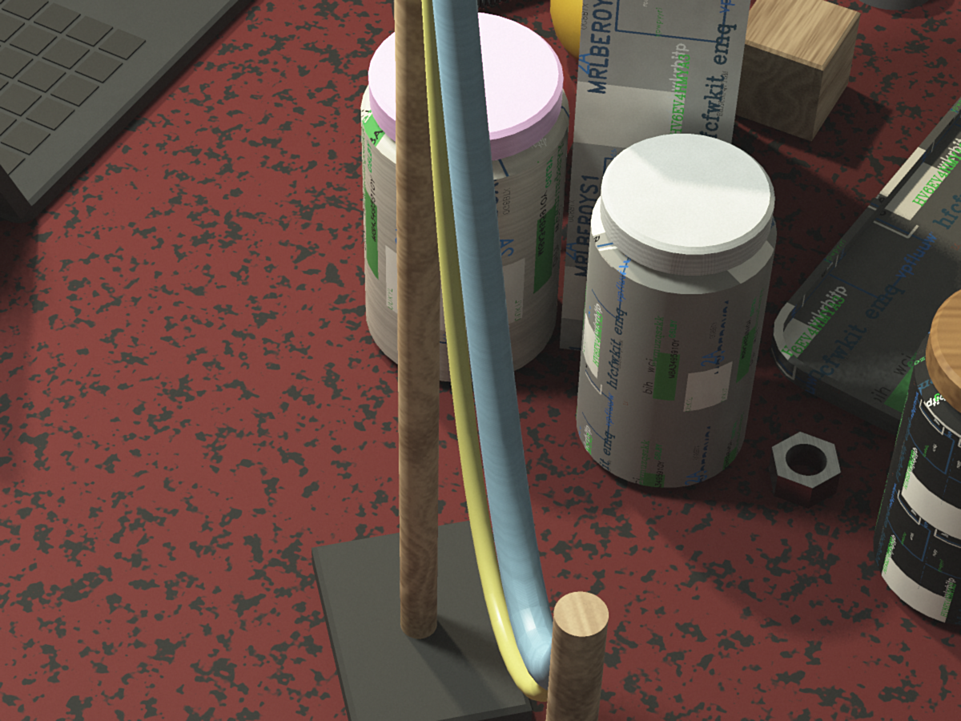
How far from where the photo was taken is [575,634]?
565 millimetres

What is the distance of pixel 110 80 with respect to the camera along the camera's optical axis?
3.586 feet

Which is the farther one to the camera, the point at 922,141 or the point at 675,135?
the point at 922,141

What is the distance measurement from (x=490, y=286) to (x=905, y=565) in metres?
0.328

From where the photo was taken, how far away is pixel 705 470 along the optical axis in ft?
3.088

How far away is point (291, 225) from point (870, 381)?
0.873ft

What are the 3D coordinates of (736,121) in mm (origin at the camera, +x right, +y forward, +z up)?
(121, 1100, 113)

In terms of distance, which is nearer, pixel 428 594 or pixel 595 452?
pixel 428 594

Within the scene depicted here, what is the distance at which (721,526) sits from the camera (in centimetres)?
93.8

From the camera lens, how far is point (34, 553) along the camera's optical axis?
3.027 ft

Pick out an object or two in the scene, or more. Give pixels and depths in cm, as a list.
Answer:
- jar (674,308): 86.6 cm
- block (795,63): 106.3 cm

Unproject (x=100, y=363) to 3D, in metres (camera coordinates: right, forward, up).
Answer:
(-0.161, 0.991, -0.001)

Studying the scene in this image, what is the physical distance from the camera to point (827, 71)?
106.6cm

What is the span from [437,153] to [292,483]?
1.032ft

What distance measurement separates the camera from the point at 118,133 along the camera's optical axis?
1.083 meters

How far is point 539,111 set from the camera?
89.1cm

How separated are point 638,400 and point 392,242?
0.118m
